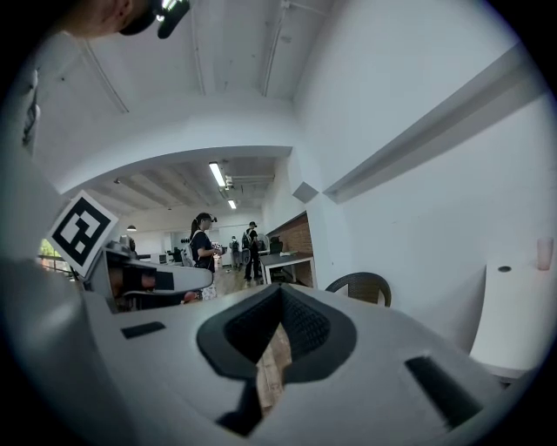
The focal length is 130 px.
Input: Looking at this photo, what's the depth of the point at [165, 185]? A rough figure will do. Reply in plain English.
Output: Roughly 3.8 metres from the viewpoint.
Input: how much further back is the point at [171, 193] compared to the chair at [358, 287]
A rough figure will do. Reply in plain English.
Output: by 3.3 metres
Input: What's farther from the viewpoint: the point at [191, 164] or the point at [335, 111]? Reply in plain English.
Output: I'd go with the point at [191, 164].
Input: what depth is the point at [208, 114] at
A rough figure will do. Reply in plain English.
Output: Maybe 1.3 metres.
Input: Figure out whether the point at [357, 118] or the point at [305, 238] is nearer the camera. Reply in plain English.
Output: The point at [357, 118].
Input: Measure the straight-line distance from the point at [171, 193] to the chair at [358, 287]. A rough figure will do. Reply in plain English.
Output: Approximately 6.1 metres.
